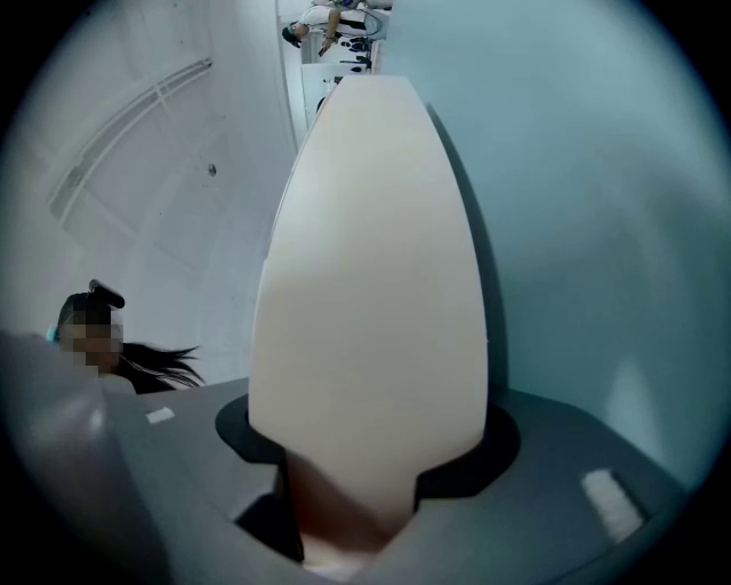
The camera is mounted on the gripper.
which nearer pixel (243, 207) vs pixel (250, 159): pixel (250, 159)
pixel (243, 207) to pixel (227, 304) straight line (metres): 2.26
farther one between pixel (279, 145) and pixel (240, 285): pixel (240, 285)
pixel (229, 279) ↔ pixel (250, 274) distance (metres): 0.88
